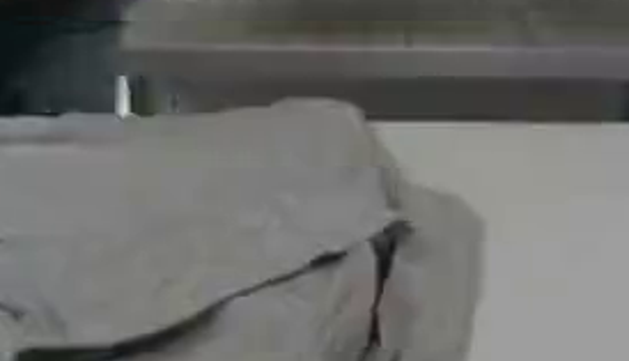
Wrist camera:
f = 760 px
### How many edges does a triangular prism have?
Nine edges

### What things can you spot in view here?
I can see a wrinkled grey item, a pale flat surface, a grey horizontal band behind it and a dark area at the upper left.

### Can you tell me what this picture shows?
A blurry view of a crumpled grey, cloth-like item with dark gaps along its folds, resting on a pale flat surface.

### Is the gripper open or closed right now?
Can't tell, no gripper is visible

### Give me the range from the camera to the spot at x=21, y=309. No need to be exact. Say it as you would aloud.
Two hundred eighty-nine millimetres.

